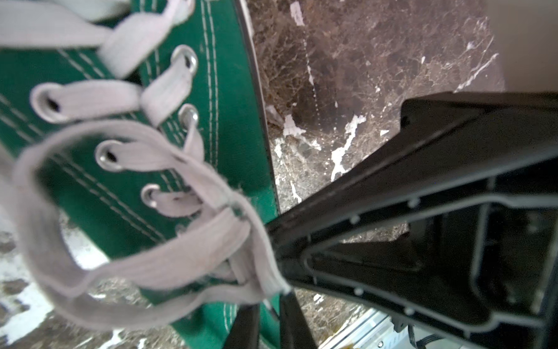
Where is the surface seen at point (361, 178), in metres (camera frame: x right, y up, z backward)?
(0.026, -0.001, -0.069)

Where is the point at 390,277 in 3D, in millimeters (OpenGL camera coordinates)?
(38, -33, -76)

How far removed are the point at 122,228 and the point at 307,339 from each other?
0.222 ft

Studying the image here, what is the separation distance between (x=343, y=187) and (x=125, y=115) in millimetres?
68

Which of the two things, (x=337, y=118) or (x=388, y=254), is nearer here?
(x=388, y=254)

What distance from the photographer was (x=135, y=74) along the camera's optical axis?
57 mm

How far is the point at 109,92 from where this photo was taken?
54mm

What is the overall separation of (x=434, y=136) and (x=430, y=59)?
0.16 metres

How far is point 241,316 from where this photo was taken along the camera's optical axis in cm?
7.2

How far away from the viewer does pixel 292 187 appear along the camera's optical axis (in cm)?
15.0

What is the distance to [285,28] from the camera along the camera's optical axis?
0.11 meters

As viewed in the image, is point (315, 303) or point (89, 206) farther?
point (315, 303)

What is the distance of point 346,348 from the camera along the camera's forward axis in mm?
274

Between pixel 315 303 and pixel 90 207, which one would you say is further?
pixel 315 303

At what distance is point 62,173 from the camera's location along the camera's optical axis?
5.6cm

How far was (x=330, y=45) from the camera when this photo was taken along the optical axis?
13.0 centimetres

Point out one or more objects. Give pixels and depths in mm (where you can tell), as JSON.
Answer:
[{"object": "off-white laces", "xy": [156, 268]}, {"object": "canvas", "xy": [229, 98], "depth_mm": 83}]

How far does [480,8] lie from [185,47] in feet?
0.84
